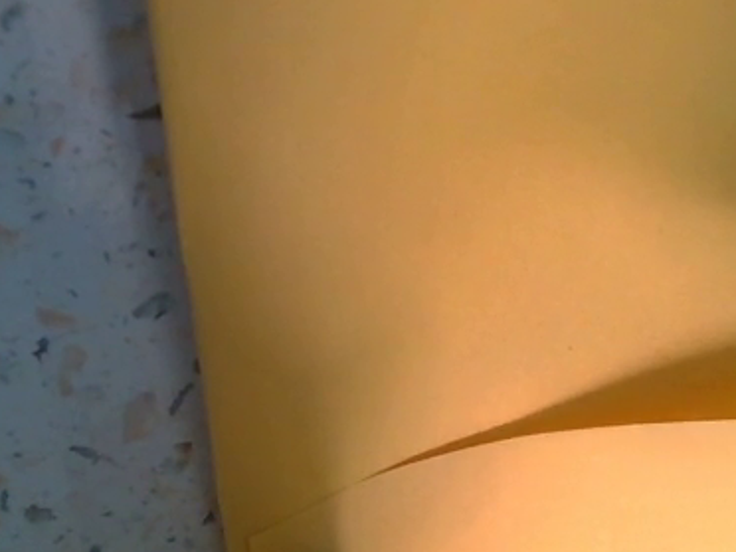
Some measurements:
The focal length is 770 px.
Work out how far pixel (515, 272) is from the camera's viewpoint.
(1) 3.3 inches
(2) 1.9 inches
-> 1
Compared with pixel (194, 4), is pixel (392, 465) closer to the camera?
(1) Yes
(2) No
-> 2
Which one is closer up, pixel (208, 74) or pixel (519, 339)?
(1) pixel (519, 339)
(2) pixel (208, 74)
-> 2
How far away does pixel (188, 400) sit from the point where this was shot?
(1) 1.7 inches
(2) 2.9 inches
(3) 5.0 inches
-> 2
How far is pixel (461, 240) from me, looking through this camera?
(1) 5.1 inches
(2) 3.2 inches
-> 2
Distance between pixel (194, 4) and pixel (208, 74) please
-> 0.2 inches
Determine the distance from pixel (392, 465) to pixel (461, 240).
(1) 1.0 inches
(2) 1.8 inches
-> 1
